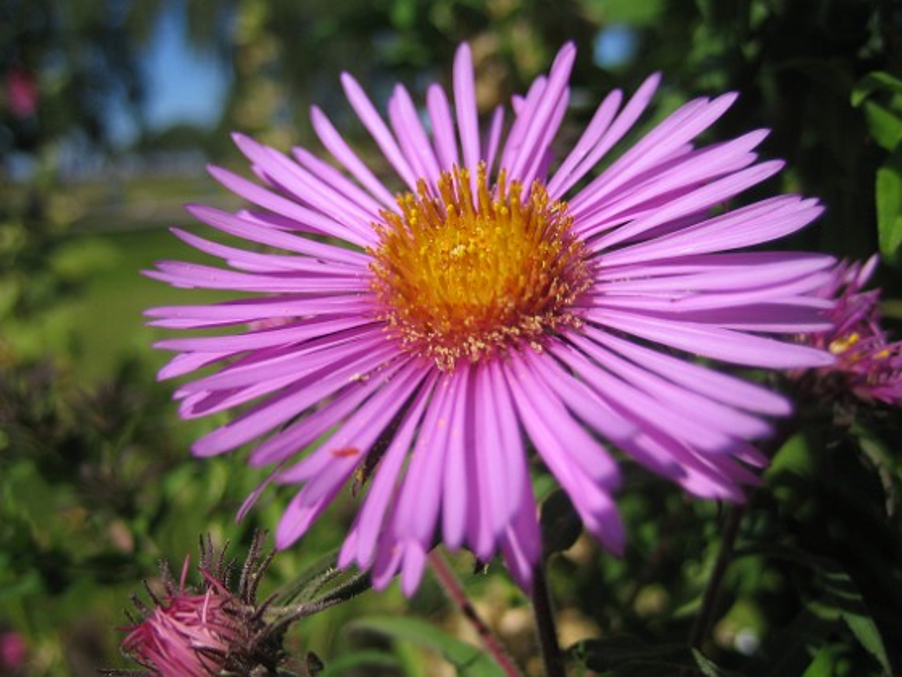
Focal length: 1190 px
Operator: Find the true width of the aster flower at (496, 316). Roughly is fine.
Robot: 0.04m
